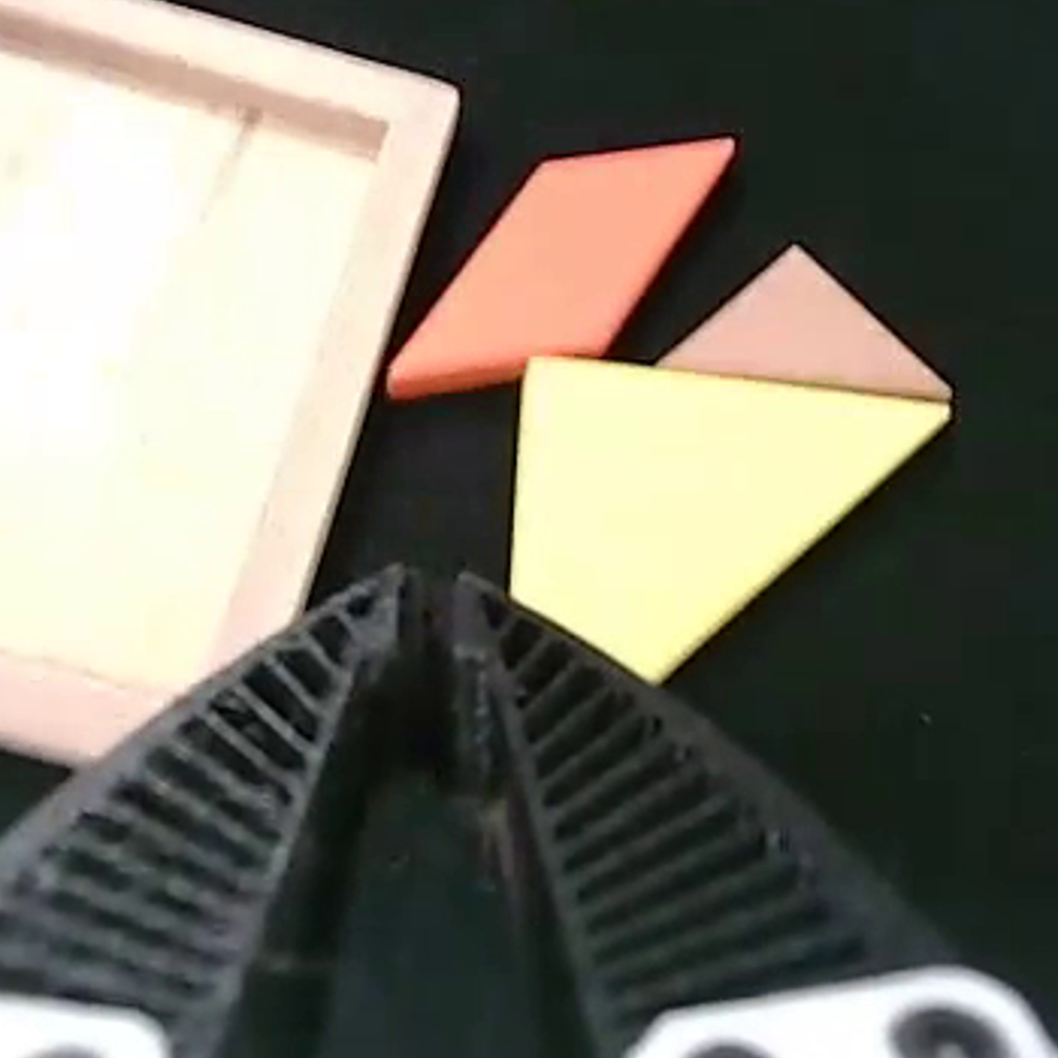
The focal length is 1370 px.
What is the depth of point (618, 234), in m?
0.224
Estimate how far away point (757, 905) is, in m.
0.088
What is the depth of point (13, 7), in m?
0.231
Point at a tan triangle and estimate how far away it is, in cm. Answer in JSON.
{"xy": [790, 324], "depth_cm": 22.3}
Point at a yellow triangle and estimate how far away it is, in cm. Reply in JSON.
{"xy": [669, 491], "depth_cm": 21.0}
